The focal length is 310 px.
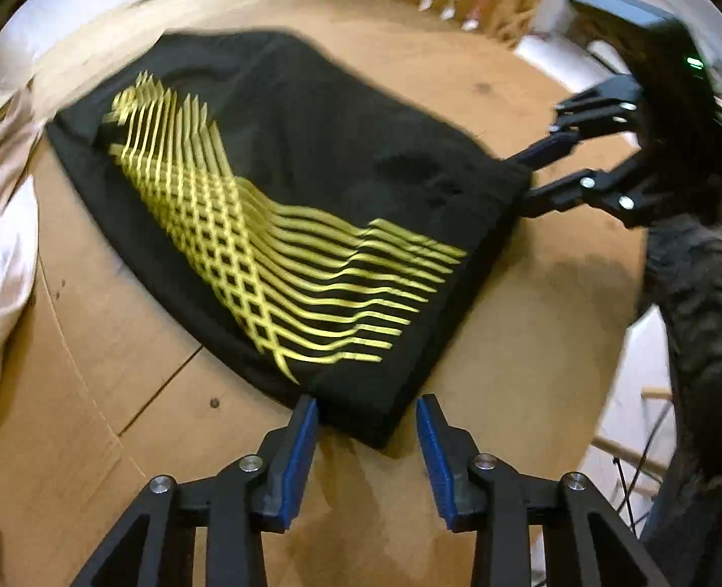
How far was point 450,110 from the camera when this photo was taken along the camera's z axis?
22.8cm

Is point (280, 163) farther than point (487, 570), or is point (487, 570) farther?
point (280, 163)

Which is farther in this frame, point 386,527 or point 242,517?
point 386,527

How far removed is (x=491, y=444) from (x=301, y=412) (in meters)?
0.104

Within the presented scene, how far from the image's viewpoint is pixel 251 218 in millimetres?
158

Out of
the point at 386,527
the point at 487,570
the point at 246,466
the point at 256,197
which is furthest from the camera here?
the point at 256,197

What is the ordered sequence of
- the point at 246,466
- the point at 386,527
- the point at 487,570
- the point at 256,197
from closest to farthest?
the point at 487,570 → the point at 246,466 → the point at 386,527 → the point at 256,197

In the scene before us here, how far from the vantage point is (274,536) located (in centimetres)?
10.5

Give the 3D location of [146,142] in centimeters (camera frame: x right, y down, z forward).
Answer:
(-15.9, -11.6, 17.0)

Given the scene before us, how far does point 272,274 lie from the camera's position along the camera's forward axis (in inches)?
5.93

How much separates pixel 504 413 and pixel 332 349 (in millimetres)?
100

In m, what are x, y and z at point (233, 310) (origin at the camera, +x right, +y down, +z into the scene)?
(-0.062, 0.007, 0.143)

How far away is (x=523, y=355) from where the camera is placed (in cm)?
16.2

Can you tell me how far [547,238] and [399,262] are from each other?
128 mm

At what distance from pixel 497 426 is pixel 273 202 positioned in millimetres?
175

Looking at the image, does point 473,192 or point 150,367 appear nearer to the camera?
point 150,367

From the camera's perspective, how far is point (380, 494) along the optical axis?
120 mm

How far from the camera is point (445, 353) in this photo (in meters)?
0.156

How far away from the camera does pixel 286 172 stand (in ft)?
0.570

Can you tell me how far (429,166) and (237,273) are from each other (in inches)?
5.30

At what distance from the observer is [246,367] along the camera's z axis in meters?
0.136

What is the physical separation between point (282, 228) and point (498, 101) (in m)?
0.263

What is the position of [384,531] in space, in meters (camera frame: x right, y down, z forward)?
(0.010, 0.109, 0.112)
